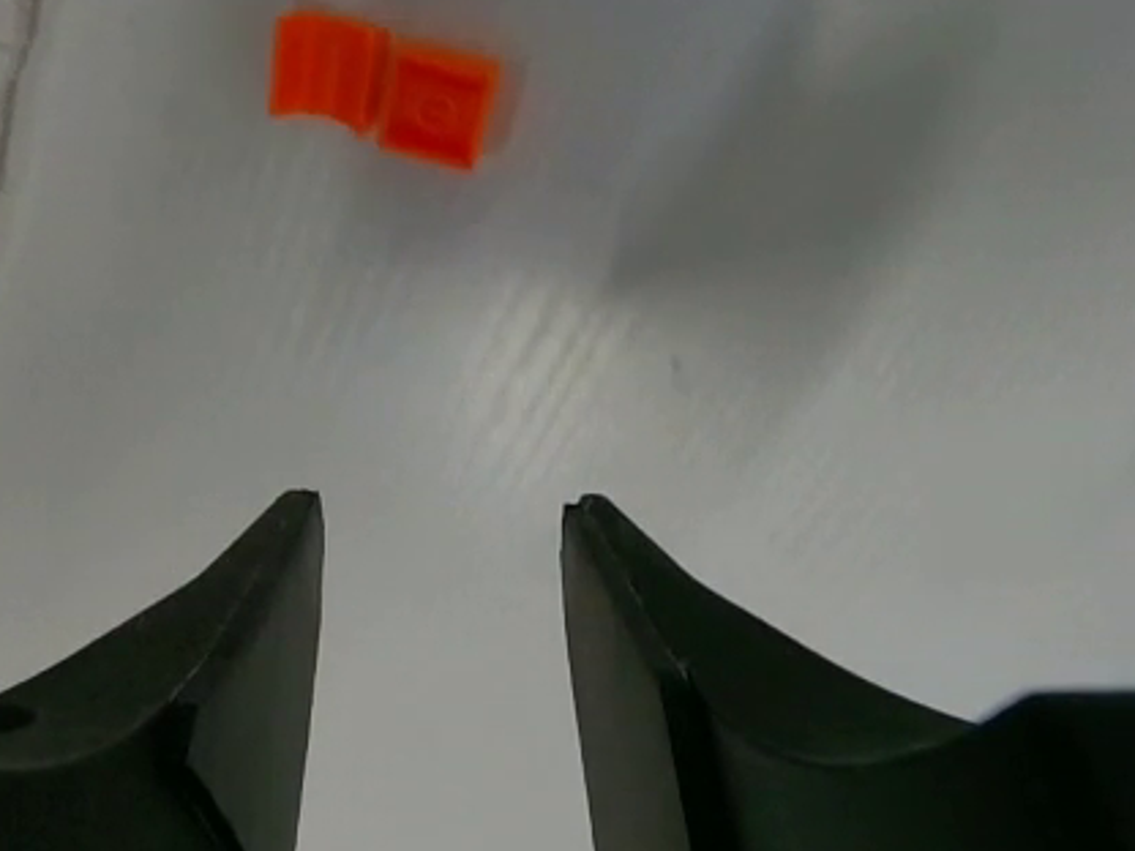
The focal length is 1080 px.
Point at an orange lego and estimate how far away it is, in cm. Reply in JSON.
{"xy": [326, 75], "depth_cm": 16.6}
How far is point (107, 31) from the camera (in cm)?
17.3
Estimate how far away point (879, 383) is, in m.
0.179
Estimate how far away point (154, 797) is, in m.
0.067
